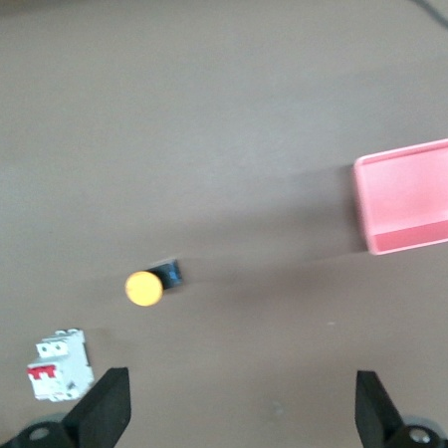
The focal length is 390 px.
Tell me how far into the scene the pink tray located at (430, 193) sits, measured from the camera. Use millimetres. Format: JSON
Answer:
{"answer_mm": 482}
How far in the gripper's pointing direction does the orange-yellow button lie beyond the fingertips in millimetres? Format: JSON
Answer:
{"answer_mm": 258}
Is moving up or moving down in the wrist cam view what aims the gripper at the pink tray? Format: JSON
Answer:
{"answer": "up"}
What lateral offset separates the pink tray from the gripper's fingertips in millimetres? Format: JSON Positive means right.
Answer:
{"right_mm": 213}
